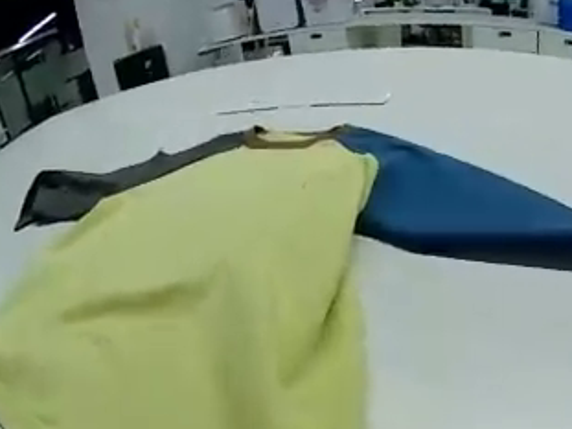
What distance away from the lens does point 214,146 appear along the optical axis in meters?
0.487

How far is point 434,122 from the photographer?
43.7cm

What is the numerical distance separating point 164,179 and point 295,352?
0.297m

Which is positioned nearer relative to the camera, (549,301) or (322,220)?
(549,301)

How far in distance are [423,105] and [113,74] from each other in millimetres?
3122

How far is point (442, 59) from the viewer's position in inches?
28.96

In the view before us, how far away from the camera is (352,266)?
242mm

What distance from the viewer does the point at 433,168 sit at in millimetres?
326

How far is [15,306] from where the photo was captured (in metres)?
0.300

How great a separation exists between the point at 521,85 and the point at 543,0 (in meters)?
2.262

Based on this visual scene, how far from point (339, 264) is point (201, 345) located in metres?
0.095

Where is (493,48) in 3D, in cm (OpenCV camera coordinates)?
(115.3, -101.6, 189.0)

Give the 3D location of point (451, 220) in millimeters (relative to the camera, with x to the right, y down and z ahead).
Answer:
(113, 2, 251)

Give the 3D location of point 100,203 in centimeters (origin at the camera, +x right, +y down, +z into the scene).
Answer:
(-21.2, -1.8, 40.7)

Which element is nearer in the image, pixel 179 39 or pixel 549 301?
pixel 549 301

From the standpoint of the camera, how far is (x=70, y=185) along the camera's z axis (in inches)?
19.41

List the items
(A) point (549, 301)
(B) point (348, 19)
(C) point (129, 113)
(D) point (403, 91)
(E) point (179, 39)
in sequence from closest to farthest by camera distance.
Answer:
(A) point (549, 301) < (D) point (403, 91) < (C) point (129, 113) < (B) point (348, 19) < (E) point (179, 39)

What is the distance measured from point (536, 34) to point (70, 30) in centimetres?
372.5

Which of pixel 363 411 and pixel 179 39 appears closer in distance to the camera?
pixel 363 411

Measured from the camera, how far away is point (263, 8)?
237.1cm

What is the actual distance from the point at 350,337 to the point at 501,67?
2.300 ft

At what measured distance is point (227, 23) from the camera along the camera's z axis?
2.528 meters

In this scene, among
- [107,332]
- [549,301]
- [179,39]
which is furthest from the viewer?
[179,39]
